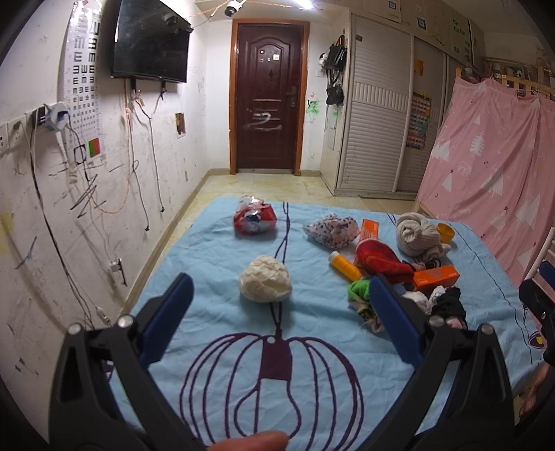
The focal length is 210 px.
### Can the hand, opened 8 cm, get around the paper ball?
yes

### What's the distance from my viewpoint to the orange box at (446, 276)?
I'd estimate 20.7 cm.

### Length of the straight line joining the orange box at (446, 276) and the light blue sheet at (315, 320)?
Roughly 18.2 cm.

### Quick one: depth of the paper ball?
It's roughly 18.9 cm from the lens.

